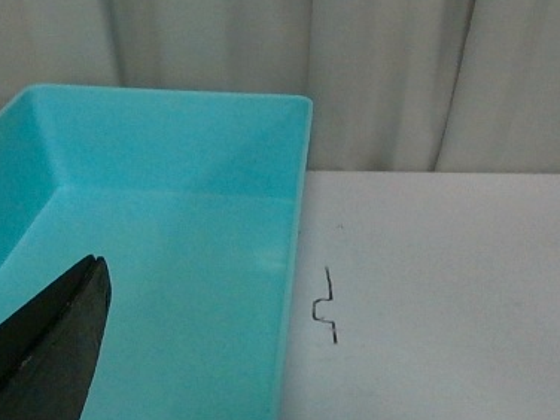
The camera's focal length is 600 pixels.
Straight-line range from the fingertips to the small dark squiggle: 35.6cm.
